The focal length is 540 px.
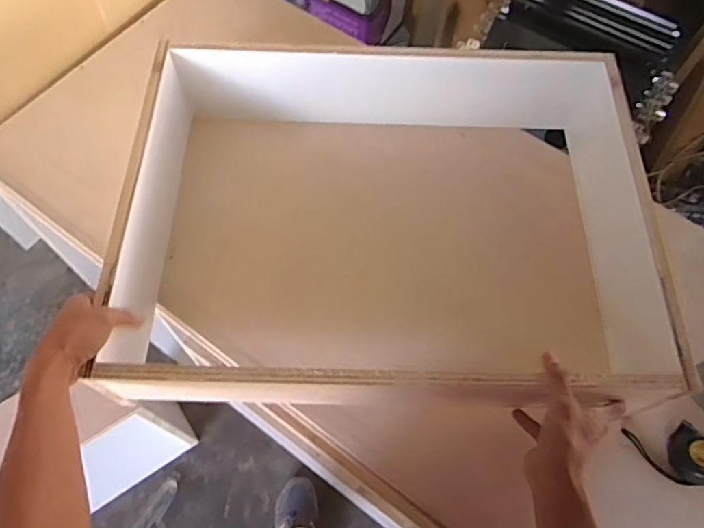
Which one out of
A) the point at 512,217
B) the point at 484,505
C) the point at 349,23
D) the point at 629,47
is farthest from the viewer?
the point at 349,23

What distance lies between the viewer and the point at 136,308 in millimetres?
684

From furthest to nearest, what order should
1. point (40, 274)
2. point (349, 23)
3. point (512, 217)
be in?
1. point (40, 274)
2. point (349, 23)
3. point (512, 217)

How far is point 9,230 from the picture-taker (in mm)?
1595

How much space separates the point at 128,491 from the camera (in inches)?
54.13

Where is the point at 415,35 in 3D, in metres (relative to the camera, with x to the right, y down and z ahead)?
(0.201, -0.720, 1.719)

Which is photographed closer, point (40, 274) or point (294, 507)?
point (294, 507)

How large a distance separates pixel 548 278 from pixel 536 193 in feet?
0.46

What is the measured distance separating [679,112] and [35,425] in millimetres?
1852

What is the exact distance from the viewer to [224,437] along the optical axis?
4.758ft

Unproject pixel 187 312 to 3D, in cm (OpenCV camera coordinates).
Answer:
(-23.4, 6.9, 76.9)

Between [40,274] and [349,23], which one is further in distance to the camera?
[40,274]

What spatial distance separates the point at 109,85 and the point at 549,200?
2.534 ft

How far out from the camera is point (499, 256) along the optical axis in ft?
2.82

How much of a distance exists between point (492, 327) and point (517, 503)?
272mm

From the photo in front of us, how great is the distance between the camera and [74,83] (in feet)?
3.10

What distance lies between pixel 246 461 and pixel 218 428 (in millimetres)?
119

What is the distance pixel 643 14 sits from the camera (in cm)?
127.4

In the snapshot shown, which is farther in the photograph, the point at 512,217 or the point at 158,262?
the point at 512,217

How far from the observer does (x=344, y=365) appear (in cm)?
79.8

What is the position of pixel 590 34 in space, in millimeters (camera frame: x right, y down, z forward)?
(568, -546, 1301)

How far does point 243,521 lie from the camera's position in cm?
136.5

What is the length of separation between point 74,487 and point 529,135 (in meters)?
0.81
